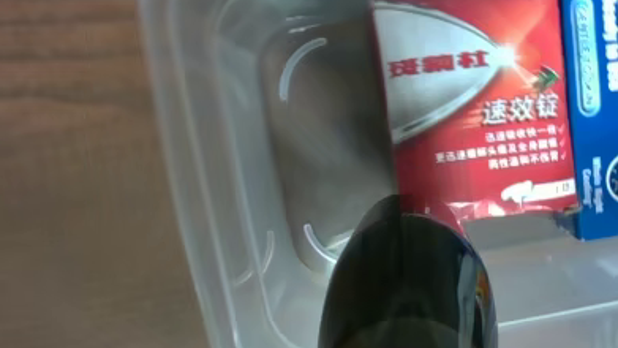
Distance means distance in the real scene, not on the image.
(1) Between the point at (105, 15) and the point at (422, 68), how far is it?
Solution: Somewhere around 13.2cm.
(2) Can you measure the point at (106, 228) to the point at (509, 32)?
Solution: They're about 18.5cm apart.
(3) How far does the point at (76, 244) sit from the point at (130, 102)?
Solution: My estimate is 6.6cm.
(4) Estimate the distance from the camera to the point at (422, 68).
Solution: I'd estimate 18.7cm.
